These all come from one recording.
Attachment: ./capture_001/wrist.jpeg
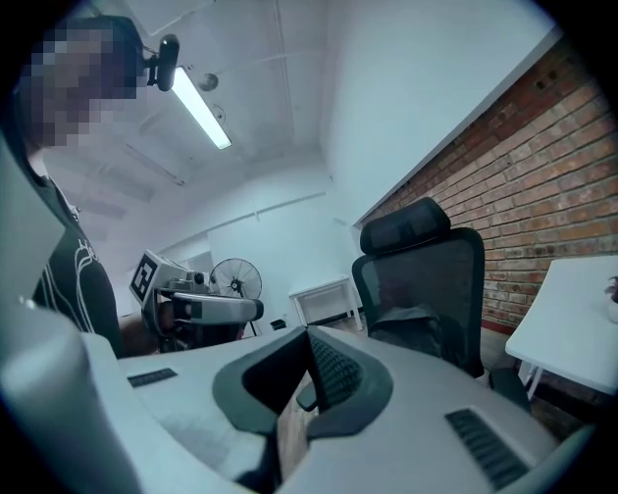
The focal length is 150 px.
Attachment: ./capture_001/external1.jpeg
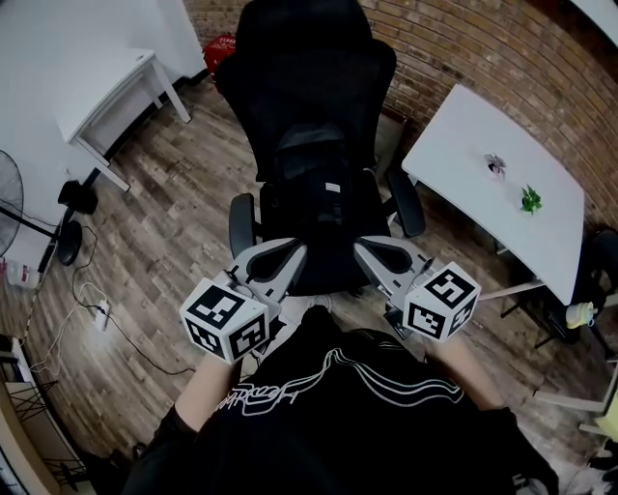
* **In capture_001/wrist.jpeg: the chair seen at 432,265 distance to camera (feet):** 1.4
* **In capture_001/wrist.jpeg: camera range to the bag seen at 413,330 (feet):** 1.1
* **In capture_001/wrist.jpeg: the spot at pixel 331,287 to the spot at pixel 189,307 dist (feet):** 6.8
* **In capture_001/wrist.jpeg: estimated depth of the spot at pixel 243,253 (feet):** 7.2
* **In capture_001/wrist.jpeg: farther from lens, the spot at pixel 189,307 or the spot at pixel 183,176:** spot at pixel 183,176
